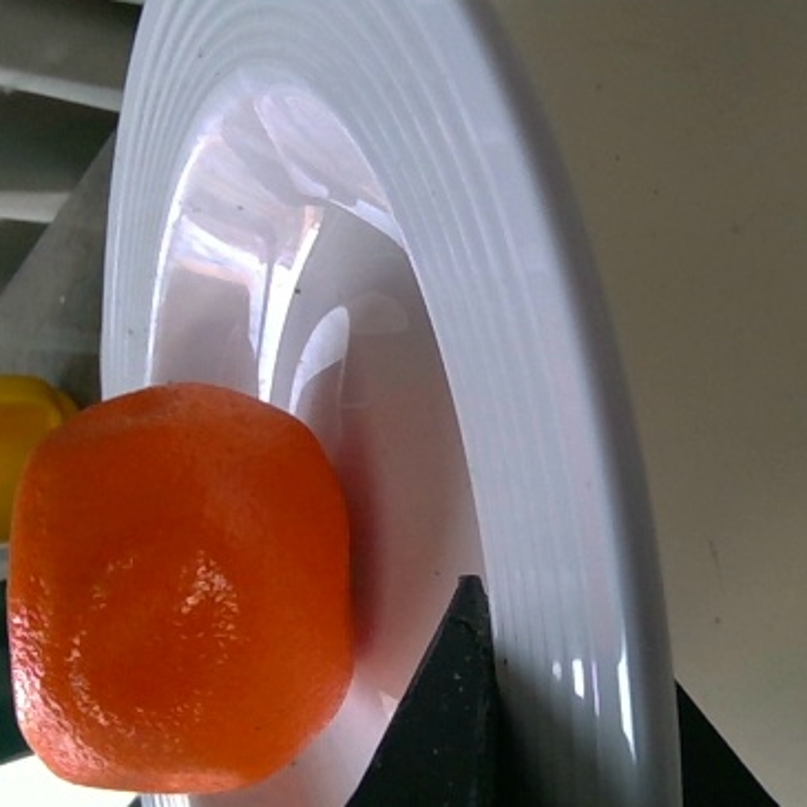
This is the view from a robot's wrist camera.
The estimated width of the orange is 5.4 centimeters.
The real-world distance between the plate at pixel 346,237 and the orange at pixel 180,593 is approximately 6.7 centimeters.
